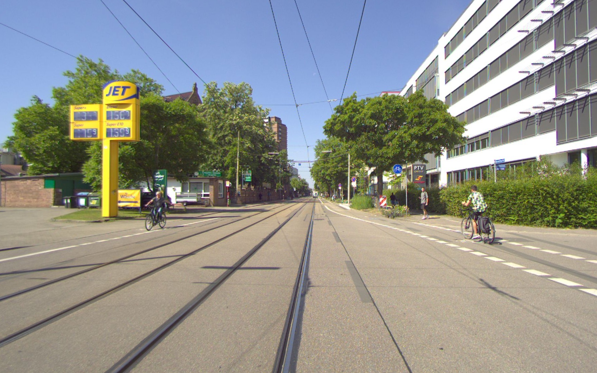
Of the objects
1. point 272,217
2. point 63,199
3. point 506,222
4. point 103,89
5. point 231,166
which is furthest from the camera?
point 231,166

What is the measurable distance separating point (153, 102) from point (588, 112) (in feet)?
99.2

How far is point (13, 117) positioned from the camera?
126 feet

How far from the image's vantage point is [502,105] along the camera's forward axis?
95.0 ft

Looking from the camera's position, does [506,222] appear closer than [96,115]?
Yes

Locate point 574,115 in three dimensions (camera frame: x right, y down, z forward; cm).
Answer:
(1761, -437, 2092)

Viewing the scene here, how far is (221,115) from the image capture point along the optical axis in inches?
2452

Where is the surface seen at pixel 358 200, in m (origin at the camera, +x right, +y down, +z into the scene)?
(5.93, 1.34, 33.06)

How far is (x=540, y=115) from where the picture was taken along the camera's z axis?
2423 cm

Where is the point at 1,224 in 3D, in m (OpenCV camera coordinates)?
(-13.50, 1.65, 16.05)

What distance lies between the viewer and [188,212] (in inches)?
958

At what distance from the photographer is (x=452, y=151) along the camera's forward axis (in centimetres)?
3994

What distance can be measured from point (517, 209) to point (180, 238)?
46.3ft

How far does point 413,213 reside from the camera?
1930cm

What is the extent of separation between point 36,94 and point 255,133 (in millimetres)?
33364

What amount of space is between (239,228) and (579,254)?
10.2 metres

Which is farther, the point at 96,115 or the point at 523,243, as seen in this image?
the point at 96,115

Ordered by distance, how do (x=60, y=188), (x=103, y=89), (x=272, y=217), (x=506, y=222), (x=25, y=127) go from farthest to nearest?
(x=25, y=127)
(x=60, y=188)
(x=103, y=89)
(x=272, y=217)
(x=506, y=222)

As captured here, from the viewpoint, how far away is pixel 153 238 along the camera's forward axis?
1048 centimetres

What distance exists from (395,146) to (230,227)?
11976 mm

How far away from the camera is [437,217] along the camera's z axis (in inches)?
645

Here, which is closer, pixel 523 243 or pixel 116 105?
pixel 523 243

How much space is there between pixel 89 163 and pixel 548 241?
2722 centimetres
